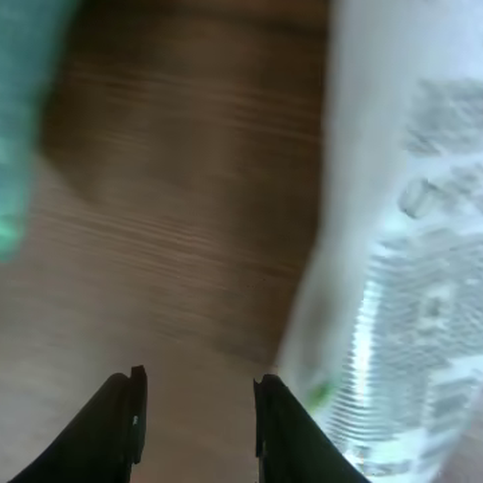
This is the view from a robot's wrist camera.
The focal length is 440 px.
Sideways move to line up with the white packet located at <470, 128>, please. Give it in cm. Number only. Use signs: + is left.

-4.5

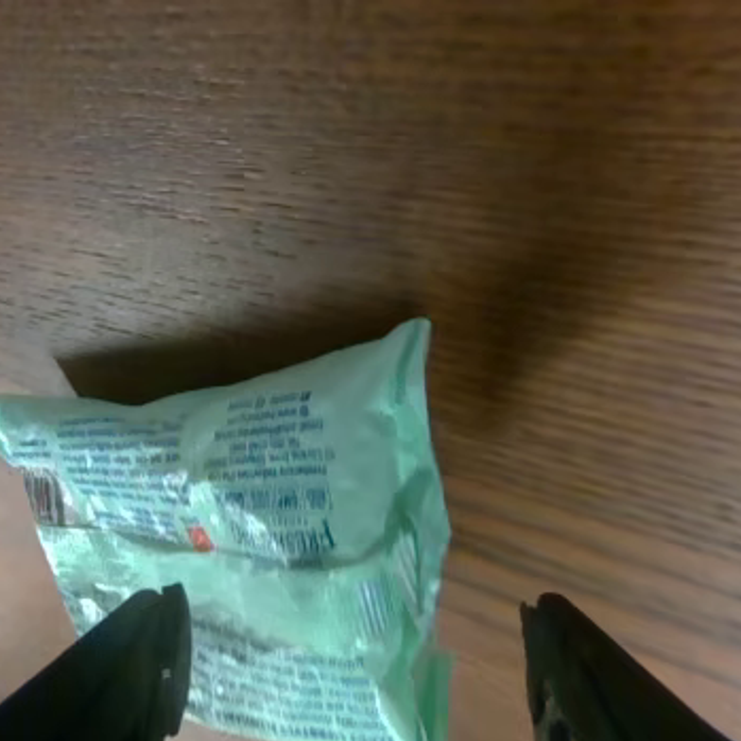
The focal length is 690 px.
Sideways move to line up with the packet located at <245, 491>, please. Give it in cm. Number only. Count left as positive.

1.4

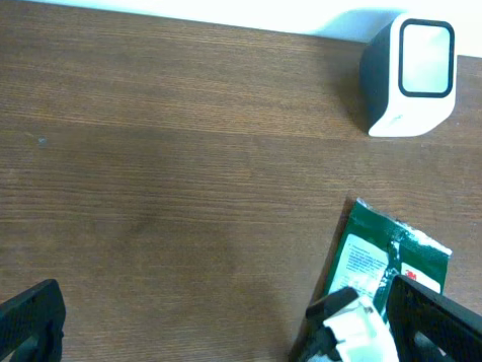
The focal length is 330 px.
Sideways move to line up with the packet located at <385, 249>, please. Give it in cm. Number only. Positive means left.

-18.4

